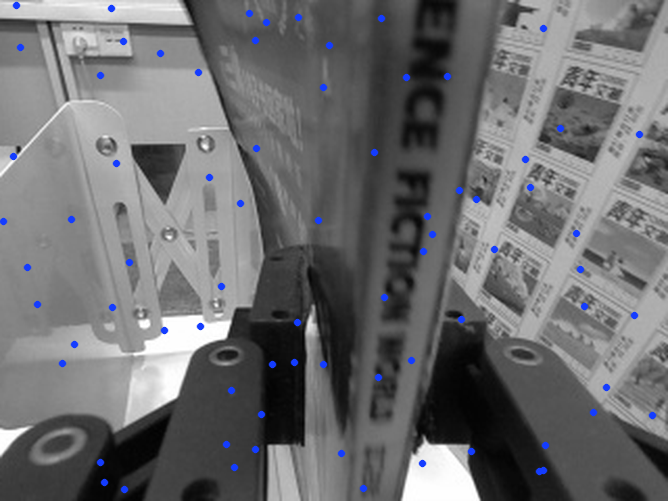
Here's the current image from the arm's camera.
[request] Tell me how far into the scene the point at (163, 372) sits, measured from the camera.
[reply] Roughly 28.9 centimeters
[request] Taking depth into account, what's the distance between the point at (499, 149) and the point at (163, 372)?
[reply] Roughly 23.8 centimeters
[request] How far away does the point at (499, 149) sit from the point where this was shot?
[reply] Roughly 19.1 centimeters
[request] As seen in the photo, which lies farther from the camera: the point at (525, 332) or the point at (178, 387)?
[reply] The point at (178, 387)
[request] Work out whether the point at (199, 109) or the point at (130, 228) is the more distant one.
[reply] The point at (199, 109)
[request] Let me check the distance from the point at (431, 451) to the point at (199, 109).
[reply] Roughly 132.7 centimeters
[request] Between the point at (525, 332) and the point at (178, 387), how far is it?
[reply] Roughly 20.4 centimeters
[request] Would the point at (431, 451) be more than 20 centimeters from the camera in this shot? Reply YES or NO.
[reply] YES
